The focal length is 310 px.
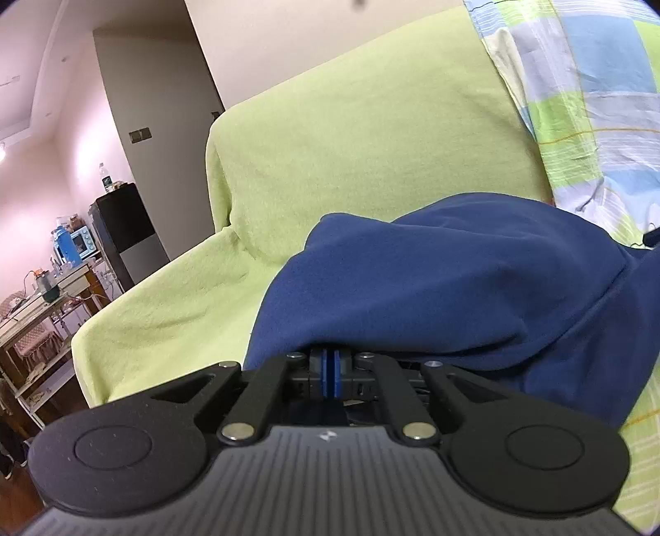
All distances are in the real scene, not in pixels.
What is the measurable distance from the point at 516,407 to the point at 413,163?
55.9 cm

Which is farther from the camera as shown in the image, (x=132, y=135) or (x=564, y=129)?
(x=132, y=135)

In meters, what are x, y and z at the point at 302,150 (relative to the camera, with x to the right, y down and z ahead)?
(-0.066, -0.282, 0.677)

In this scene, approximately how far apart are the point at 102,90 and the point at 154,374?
1.979 metres

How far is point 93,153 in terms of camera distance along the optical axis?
172.0cm

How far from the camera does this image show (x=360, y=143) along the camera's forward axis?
1.944 ft

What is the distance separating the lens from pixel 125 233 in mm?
1744

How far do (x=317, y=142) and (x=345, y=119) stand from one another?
0.090 m

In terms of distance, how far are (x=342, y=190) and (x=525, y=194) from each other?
0.384 m

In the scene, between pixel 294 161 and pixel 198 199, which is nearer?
pixel 294 161

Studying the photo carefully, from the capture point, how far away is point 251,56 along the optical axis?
90.1 cm

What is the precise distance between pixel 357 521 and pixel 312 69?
31.33 inches

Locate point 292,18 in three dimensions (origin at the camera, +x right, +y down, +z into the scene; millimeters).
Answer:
(-129, -844, 758)

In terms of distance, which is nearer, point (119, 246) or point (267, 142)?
point (267, 142)

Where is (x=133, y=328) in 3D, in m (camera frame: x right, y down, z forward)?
(-0.490, 0.142, 0.633)

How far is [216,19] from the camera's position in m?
0.838

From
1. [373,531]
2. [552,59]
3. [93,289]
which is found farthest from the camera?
[93,289]

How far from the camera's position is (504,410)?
0.201 feet

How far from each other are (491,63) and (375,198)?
36.9cm

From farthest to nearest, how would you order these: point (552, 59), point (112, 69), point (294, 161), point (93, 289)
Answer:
point (93, 289) → point (112, 69) → point (294, 161) → point (552, 59)

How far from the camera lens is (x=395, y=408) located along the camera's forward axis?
69mm

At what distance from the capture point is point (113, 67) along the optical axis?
1.317 meters

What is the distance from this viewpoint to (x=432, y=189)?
1.820 ft
